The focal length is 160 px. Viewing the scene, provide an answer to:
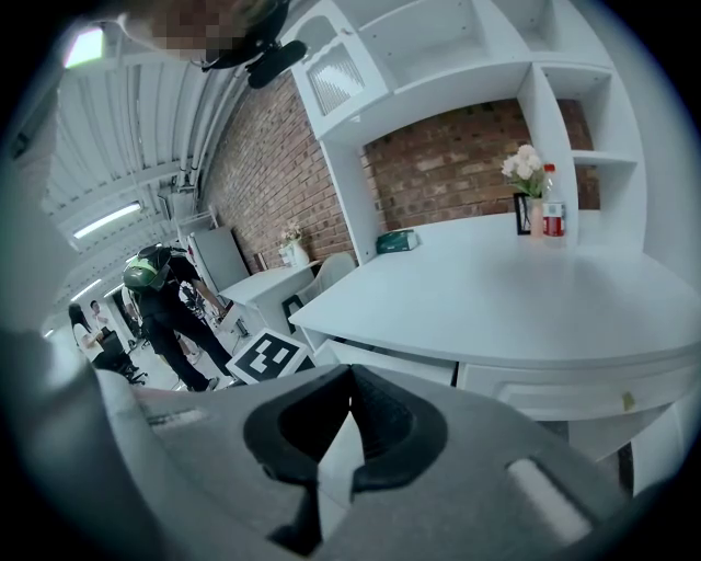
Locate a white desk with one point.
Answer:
(527, 295)

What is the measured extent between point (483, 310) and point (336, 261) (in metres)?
0.865

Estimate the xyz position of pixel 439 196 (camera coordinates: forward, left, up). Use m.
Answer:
(0.643, -0.389, 0.386)

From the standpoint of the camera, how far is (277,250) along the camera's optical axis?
61.43 inches

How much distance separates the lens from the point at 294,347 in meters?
0.159

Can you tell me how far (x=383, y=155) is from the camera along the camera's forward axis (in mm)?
676

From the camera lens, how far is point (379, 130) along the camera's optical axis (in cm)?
53.5

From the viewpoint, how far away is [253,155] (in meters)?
1.132

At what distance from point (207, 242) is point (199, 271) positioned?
54.3 centimetres

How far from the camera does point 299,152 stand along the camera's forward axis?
90.7cm

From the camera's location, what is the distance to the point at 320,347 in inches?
18.28

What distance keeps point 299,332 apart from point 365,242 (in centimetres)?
67.6

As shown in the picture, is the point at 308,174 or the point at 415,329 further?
the point at 308,174

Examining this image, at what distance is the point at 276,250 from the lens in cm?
157.2

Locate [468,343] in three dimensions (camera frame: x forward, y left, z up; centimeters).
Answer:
(18.4, -15.1, -7.9)

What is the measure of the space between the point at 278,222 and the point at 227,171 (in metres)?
1.164

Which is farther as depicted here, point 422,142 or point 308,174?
point 308,174

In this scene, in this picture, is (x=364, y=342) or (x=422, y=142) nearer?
(x=364, y=342)
